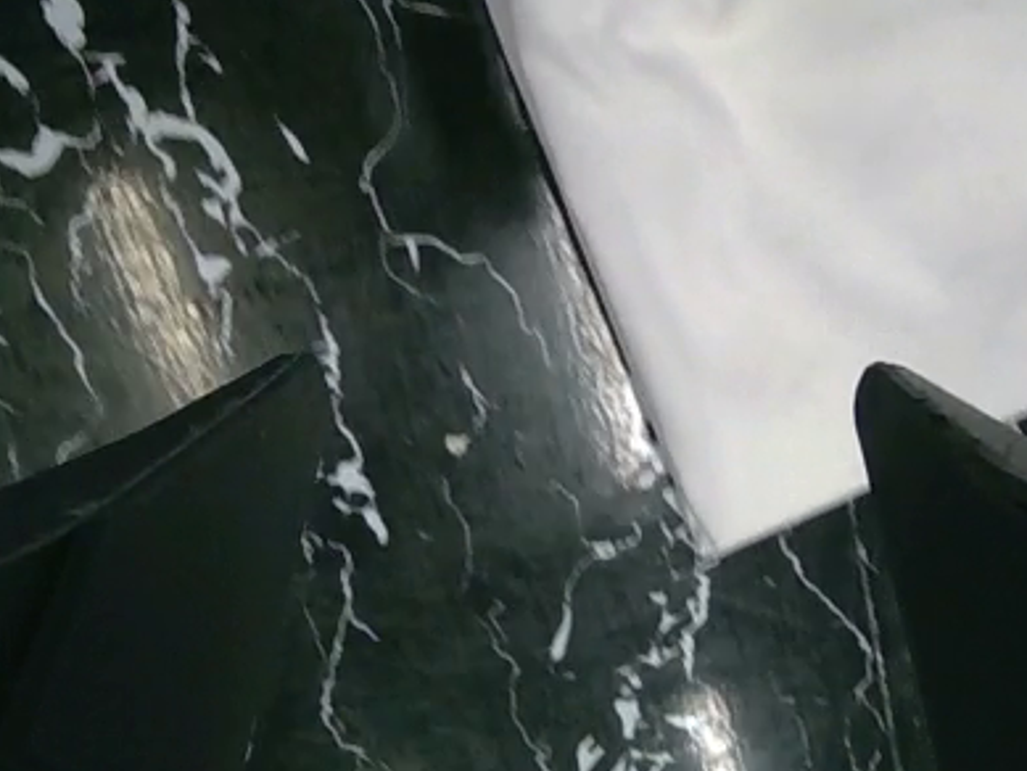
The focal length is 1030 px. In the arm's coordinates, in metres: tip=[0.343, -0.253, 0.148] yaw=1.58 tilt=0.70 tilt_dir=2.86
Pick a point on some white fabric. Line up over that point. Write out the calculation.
White fabric: at (920, 99)
Going straight down, the gripper lands at: (476, 229)
Gap right in the picture ~ 0.114 m
Gap up in the picture ~ 0.038 m
Picture right, in the arm's axes = (cos(yaw), sin(yaw)) = (cos(1.58), sin(1.58)) = (-0.009, 1.000)
Picture up, in the arm's axes = (-sin(yaw), cos(yaw)) = (-1.000, -0.009)
Move = gap right * picture right + gap up * picture up = 0.114 * (-0.009, 1.000) + 0.038 * (-1.000, -0.009) = (-0.039, 0.114) m
Target = tip + move = (0.343, -0.253) + (-0.039, 0.114) = (0.304, -0.139) m
Length of the move = sqrt((-0.039)**2 + 0.114**2) = 0.120 m
Lined up before moving (within 0.02 m)? 0.120 >= 0.02, so no
